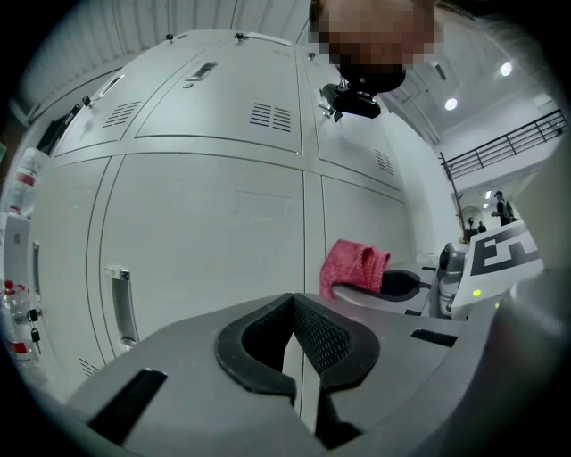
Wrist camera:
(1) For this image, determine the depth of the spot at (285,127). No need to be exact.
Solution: Roughly 8 inches.
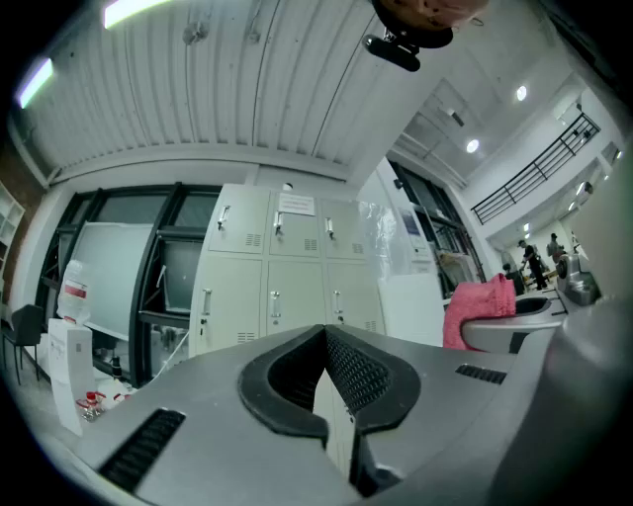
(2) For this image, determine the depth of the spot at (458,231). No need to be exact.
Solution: Roughly 109 inches.
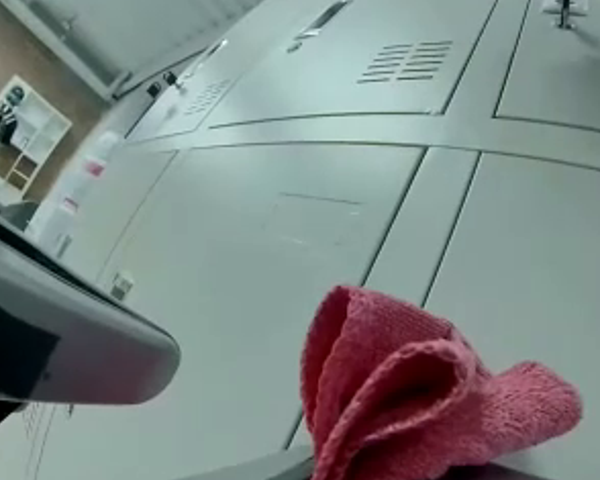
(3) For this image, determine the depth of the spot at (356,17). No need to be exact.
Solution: Roughly 11 inches.
